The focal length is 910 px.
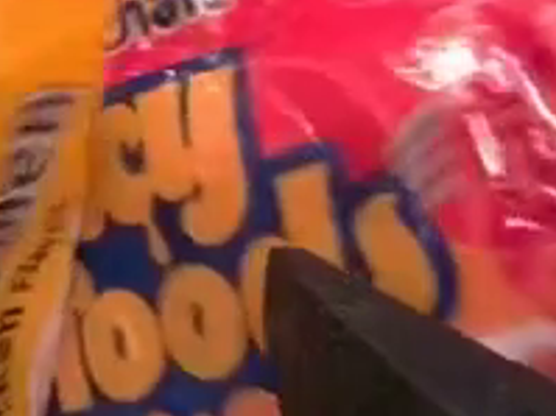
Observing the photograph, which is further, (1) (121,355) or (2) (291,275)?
(1) (121,355)

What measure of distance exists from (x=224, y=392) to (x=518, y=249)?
39 millimetres

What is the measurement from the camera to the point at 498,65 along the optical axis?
110 millimetres

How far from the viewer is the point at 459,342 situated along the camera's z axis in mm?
87

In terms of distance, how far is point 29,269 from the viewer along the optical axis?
11.5cm

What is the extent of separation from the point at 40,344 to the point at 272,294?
3.3 cm

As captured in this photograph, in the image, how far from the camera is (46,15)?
106 millimetres

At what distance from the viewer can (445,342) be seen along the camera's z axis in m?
0.087

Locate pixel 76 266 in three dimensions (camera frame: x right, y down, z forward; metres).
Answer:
(-0.028, 0.008, 0.127)

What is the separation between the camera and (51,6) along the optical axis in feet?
0.349

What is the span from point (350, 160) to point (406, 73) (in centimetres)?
1.2

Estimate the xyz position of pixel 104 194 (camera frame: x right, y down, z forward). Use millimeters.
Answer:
(-24, -2, 125)

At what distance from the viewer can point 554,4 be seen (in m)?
0.110

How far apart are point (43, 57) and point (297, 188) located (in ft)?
0.115

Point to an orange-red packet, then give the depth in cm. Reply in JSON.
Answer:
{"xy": [507, 124], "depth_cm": 10.9}

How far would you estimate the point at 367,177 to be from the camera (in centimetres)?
11.3
